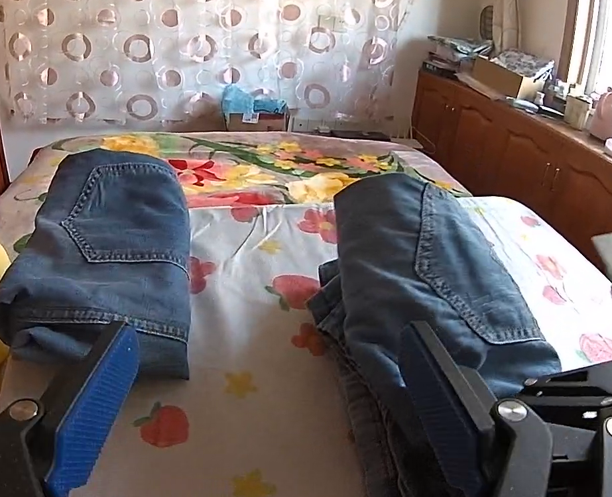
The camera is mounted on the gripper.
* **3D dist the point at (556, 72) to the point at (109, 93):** 2146mm
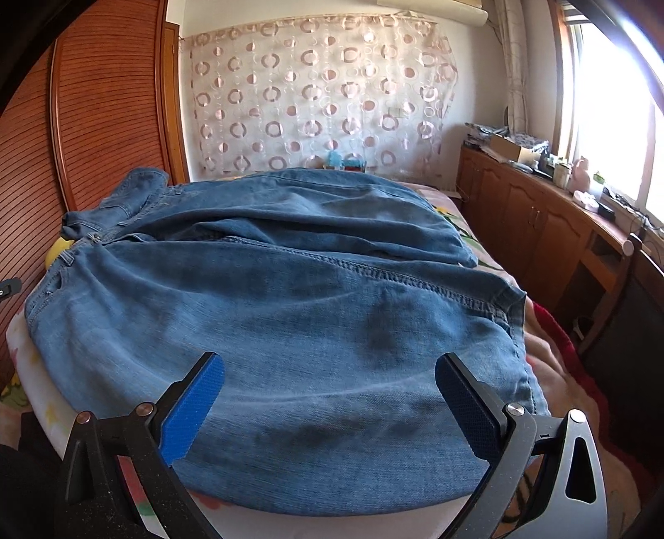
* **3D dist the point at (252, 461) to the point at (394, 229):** 240mm
